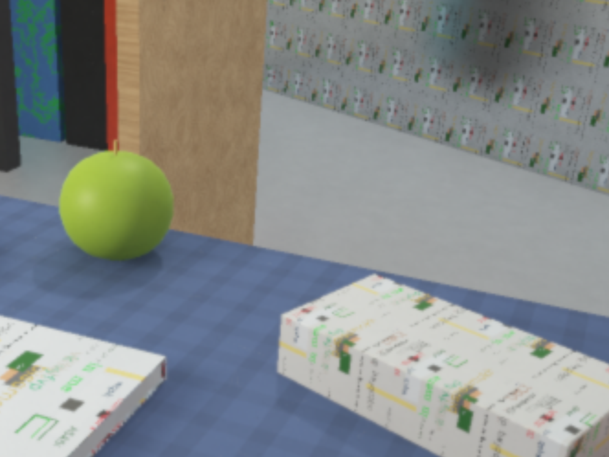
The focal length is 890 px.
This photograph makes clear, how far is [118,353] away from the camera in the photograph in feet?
1.627

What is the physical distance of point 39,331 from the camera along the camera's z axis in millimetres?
512

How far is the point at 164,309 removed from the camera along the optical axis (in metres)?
0.586

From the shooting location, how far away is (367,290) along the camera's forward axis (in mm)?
544

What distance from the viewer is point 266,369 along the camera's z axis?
0.523 m

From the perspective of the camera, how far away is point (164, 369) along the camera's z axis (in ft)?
1.637

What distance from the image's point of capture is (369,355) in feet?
1.544
